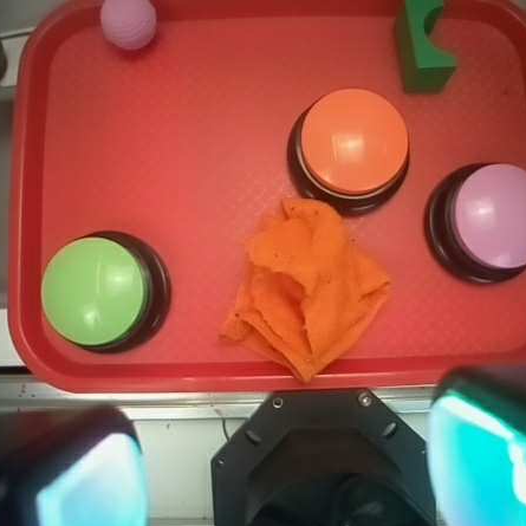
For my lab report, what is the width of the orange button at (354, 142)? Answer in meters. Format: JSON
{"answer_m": 0.072}
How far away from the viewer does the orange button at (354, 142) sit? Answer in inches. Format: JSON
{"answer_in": 9.8}
